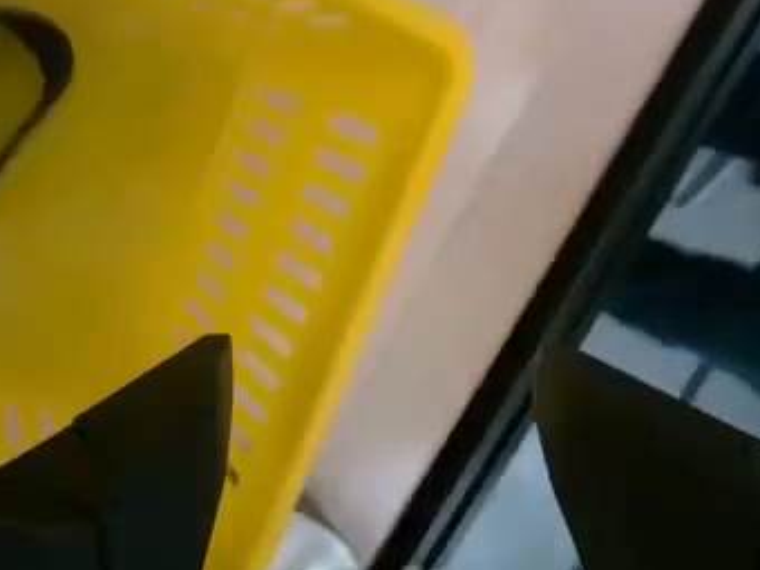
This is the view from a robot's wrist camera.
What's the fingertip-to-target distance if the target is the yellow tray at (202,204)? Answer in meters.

0.087

